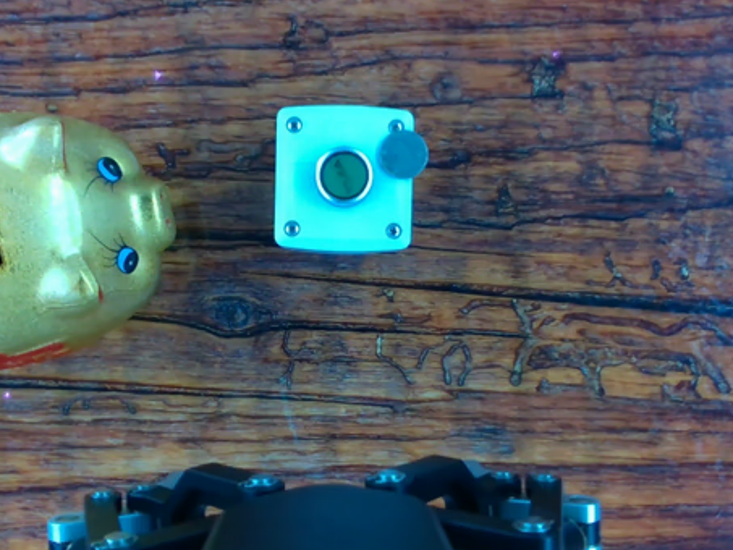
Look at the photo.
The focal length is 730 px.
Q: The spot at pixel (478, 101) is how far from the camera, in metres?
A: 0.451 m
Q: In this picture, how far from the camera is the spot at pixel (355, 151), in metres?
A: 0.362 m
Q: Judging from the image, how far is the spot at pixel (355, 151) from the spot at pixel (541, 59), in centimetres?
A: 16.0 cm
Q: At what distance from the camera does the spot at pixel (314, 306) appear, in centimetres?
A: 44.6 cm
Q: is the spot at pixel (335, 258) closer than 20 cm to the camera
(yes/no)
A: no
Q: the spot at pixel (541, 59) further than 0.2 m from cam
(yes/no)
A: yes
